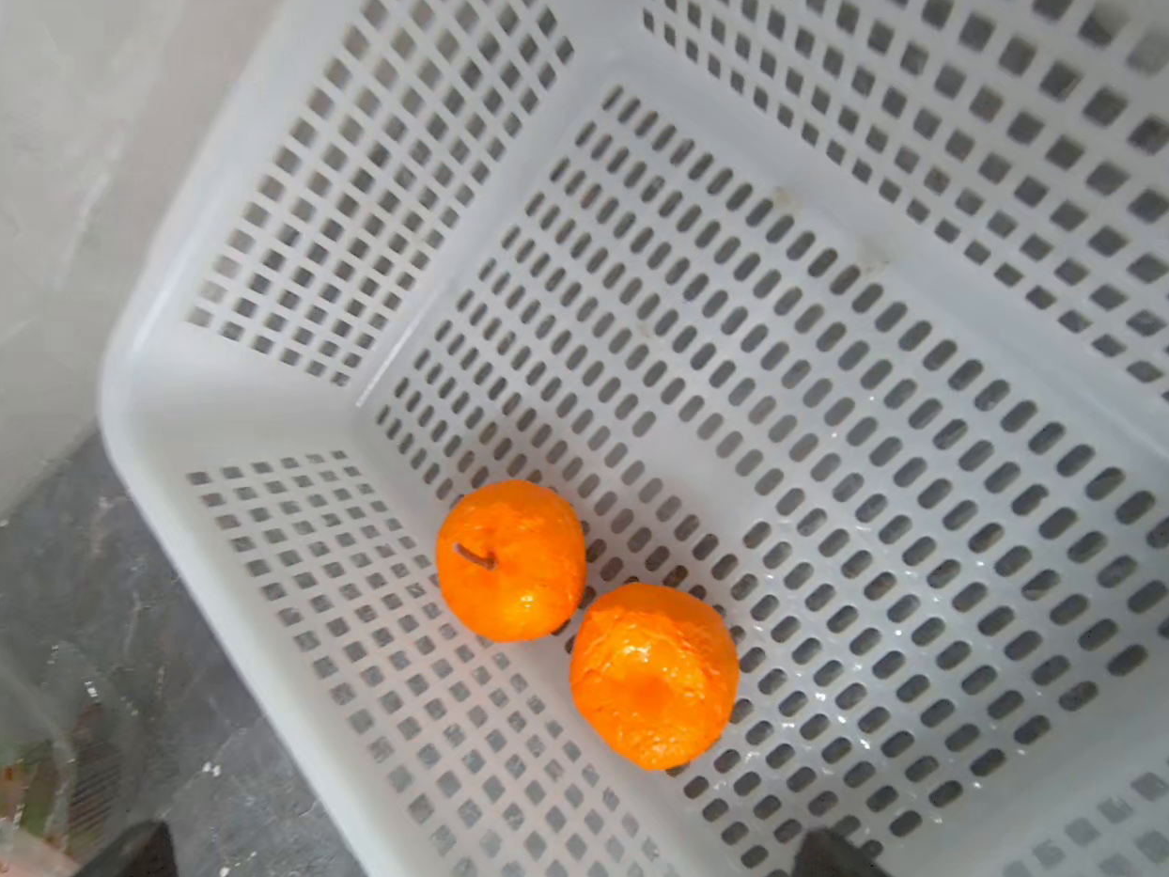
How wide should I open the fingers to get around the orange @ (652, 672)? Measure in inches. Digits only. 2.1
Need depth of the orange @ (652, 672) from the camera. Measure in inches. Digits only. 8.2
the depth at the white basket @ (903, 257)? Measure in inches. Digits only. 8.4
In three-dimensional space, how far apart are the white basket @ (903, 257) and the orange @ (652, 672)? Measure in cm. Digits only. 15.6
